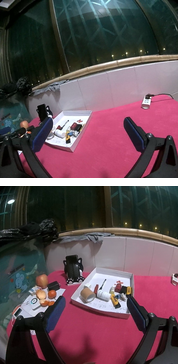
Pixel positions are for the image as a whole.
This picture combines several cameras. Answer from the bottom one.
Input: Estimate depth: the tape roll at (87, 294).
Output: 0.34 m, roughly.
Input: Compute the depth of the apple at (42, 281) in camera coordinates.
Output: Close to 0.43 m.
Input: For my depth test, please say which of the pen at (103, 283) and the yellow battery at (115, 301) is the farther object.
Output: My answer is the pen.
Input: From the camera's viewpoint, is the white bottle at (103, 294) closer in than the spot at (156, 326)? (Y/N)
Output: N
Input: i need the depth for the spot at (37, 233)
Output: Looks like 0.37 m.
Input: Give the depth of the spot at (140, 231) relative to the camera.
Output: About 0.41 m.
Input: Please give distance of the red cylinder at (118, 288) from the apple at (42, 281).
Output: Somewhere around 0.42 m.
